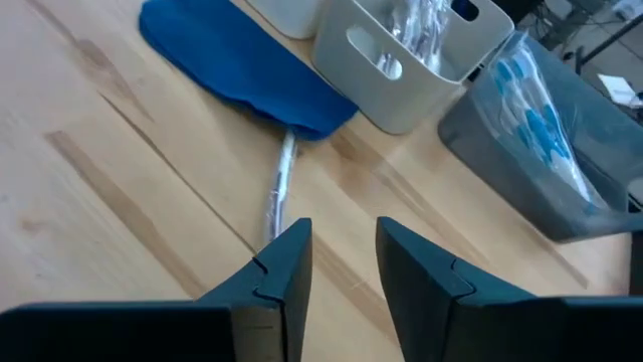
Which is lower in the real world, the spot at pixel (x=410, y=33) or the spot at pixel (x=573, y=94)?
the spot at pixel (x=410, y=33)
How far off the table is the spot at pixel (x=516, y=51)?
7.1 centimetres
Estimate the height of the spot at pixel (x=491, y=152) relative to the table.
2.9 centimetres
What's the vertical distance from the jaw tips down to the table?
11.5 centimetres
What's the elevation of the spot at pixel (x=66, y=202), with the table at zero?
0.0 centimetres
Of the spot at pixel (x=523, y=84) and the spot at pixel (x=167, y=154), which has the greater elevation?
the spot at pixel (x=523, y=84)
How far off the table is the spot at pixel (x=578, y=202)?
4.6 centimetres
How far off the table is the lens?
20.8 centimetres
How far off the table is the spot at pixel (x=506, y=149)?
4.0 centimetres
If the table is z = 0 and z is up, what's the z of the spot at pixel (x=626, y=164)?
5.2 centimetres
